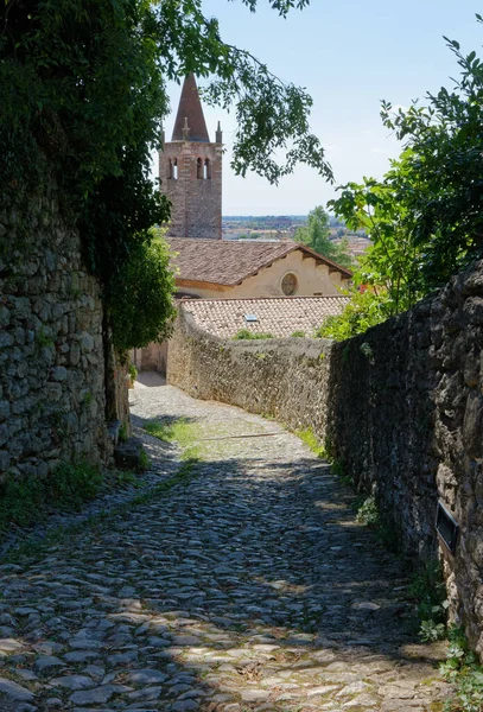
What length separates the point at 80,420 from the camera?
975 cm

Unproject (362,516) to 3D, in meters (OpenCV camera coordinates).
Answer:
(1.12, 1.49, 7.95)

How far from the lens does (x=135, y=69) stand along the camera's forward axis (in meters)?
7.62

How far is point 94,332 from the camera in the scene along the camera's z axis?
35.0ft

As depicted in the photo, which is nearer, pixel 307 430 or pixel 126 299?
pixel 126 299

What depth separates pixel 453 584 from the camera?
4414mm

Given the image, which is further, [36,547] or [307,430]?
[307,430]

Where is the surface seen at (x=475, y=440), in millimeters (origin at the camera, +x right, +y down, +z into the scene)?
(1097, 398, 4035)

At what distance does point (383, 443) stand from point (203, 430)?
11.8 metres

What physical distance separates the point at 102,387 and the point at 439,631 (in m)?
7.29

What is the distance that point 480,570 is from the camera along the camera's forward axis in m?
3.76

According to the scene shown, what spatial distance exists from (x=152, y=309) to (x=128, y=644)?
449 inches

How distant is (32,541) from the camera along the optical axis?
6.83 m

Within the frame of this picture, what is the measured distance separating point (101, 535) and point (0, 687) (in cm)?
358

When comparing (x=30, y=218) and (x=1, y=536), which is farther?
(x=30, y=218)

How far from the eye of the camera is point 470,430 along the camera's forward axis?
412 cm

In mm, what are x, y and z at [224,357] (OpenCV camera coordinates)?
(-505, 54, 26125)

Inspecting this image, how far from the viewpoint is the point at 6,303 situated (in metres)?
7.79

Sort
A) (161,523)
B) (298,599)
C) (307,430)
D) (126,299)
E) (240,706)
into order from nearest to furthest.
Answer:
1. (240,706)
2. (298,599)
3. (161,523)
4. (126,299)
5. (307,430)

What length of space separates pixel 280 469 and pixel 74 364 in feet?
13.1

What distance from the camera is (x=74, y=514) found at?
27.2ft

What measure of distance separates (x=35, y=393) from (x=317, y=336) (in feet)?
45.3

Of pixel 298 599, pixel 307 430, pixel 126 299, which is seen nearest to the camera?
pixel 298 599
